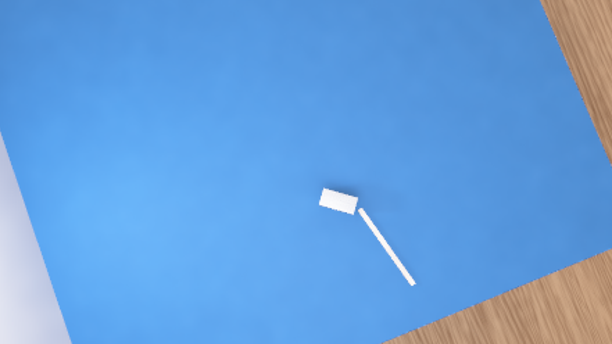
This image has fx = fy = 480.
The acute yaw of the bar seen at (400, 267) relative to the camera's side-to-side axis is 55°.
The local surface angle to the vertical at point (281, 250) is 90°.
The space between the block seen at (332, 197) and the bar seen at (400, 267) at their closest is 10 millimetres.
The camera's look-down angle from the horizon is 85°.
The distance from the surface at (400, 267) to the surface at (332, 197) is 202 millimetres.
